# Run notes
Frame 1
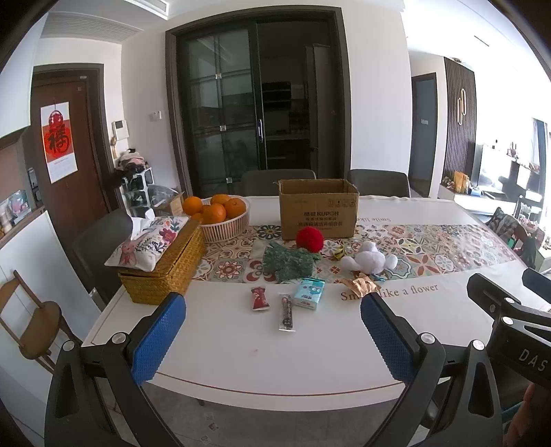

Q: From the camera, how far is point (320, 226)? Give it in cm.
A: 62.2
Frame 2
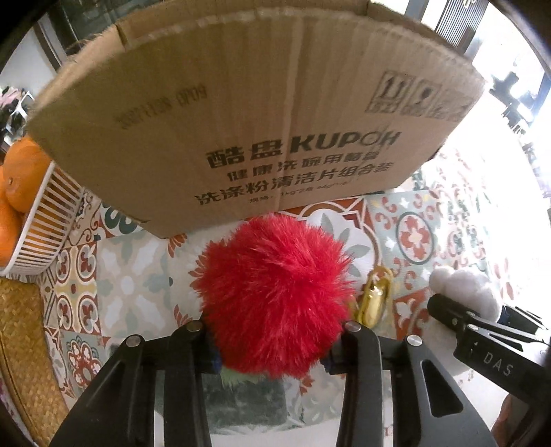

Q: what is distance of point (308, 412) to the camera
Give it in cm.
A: 12.9
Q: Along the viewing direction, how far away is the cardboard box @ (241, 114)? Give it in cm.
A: 6.6
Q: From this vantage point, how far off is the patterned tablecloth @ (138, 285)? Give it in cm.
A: 15.7
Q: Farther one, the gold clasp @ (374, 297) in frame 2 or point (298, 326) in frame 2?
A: gold clasp @ (374, 297) in frame 2
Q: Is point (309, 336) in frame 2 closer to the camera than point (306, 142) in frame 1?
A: Yes.
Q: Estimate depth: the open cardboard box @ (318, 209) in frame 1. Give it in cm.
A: 59.5
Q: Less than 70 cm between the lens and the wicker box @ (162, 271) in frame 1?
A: Yes.
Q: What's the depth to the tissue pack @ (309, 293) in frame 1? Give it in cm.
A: 42.5
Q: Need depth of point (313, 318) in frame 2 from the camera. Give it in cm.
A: 6.8
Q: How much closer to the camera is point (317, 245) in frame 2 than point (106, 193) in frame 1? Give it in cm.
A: 149.9
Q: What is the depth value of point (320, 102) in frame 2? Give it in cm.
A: 6.7
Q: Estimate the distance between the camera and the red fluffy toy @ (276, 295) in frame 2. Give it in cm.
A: 6.7
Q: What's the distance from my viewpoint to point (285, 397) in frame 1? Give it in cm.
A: 26.0
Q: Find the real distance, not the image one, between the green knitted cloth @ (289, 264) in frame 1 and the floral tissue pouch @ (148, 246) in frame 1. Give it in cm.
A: 33.3
